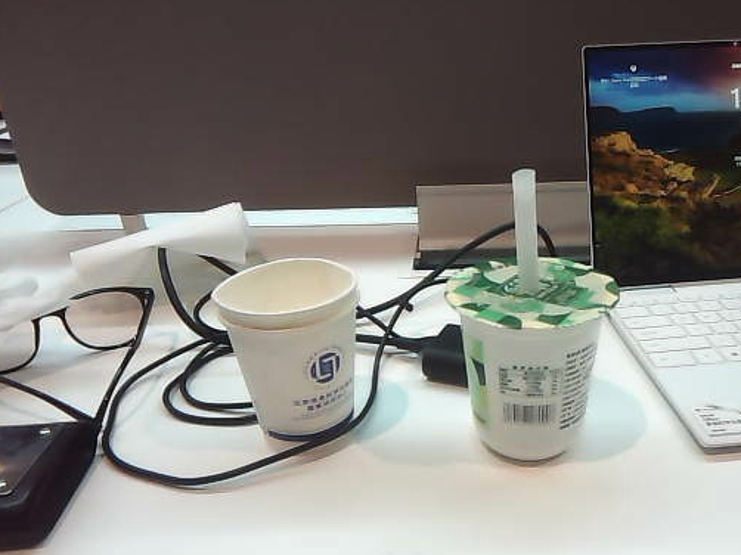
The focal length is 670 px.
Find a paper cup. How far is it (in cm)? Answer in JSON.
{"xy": [306, 397], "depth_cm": 36.9}
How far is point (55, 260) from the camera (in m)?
0.68
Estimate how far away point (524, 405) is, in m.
0.35
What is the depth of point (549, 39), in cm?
65.5
